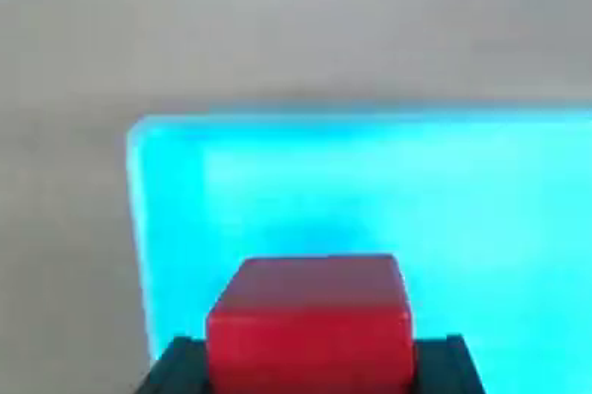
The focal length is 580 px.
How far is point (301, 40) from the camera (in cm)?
33.7
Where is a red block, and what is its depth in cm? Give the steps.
Pixel: (310, 348)
Edges: (211, 379), (413, 371)
Span in the image = √((413 - 211)² + (379 - 371)²) = 202 px
Physical span ≈ 4.4 cm
Depth = focal length × physical span / span in the image = 580 × 4.4 / 202 = 12.6 cm
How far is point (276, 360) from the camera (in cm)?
12.3
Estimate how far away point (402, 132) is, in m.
0.35
